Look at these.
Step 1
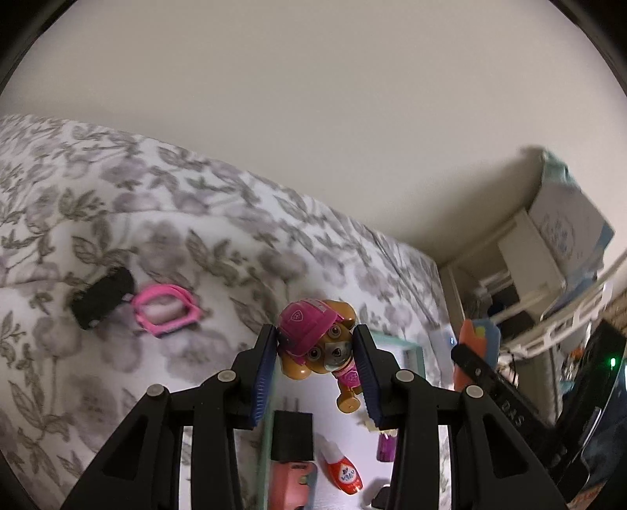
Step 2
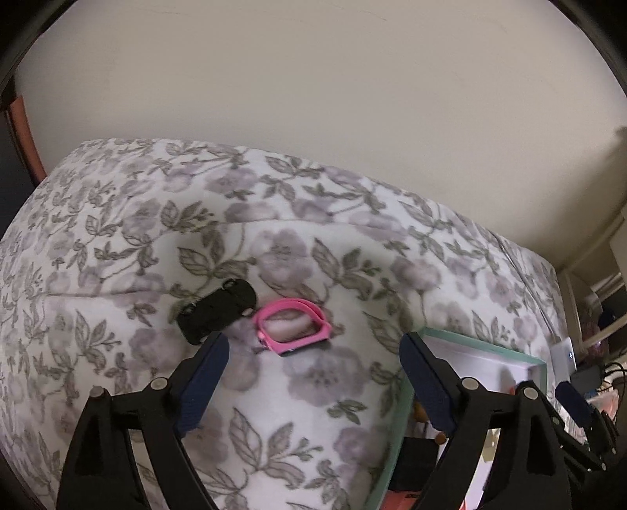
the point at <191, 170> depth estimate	31.4 centimetres
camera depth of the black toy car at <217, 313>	18.8 centimetres
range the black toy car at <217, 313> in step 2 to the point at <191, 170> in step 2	25.2 centimetres
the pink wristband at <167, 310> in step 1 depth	20.6 centimetres
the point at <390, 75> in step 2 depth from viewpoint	22.9 centimetres
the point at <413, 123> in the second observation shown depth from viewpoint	27.3 centimetres
